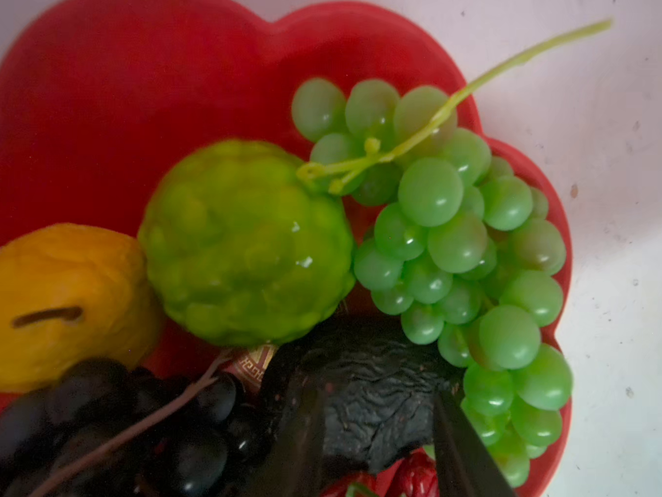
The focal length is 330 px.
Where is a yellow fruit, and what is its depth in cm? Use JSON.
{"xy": [59, 301], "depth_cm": 8.9}
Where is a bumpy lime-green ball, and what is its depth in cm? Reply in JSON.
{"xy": [245, 240], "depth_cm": 9.2}
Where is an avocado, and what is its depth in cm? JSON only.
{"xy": [380, 375], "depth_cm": 12.4}
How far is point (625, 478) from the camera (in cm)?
22.6
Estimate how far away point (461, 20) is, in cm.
18.2
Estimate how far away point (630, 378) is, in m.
0.22
